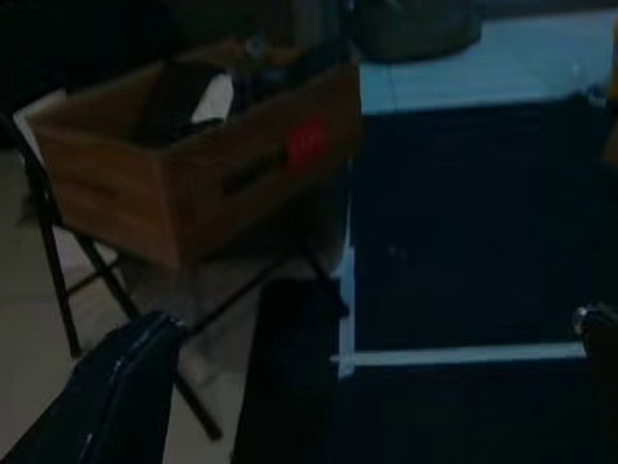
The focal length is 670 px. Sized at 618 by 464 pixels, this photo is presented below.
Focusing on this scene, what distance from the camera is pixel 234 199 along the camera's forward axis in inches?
38.26

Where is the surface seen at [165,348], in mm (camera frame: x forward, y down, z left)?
(101, 17, 21)

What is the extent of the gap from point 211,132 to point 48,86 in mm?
424

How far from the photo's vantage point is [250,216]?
1010mm

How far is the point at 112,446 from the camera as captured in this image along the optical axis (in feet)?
0.250

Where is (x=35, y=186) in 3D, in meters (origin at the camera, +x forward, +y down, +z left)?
(1.116, -0.073, 0.444)

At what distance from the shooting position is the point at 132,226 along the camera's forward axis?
3.076ft

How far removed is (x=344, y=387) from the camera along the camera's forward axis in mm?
1241

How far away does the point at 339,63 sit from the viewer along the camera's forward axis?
3.595ft

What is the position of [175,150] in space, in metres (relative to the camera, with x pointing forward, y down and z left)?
(0.867, -0.103, 0.169)

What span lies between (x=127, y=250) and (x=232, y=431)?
414mm

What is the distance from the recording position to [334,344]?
1341 mm

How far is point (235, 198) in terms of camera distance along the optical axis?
97.5 centimetres

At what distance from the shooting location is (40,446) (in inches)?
2.90
